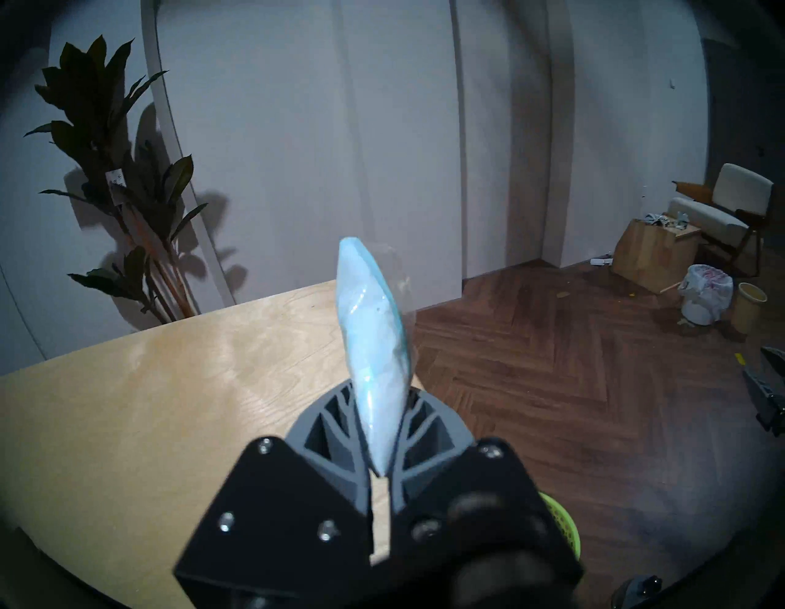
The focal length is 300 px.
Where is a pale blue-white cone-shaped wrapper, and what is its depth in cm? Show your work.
Location: (369, 316)
Edge pixels: (346, 360), (407, 348)
Size in pixels = sqrt((407 - 346)**2 + (360 - 348)**2) = 62 px
Actual size ~ 2.0 cm
Distance from the camera = focal length * actual size / size in pixels = 300 * 2.0 / 62 = 9.7 cm
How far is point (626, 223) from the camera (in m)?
2.07
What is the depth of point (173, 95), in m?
1.09
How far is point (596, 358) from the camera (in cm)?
123.4
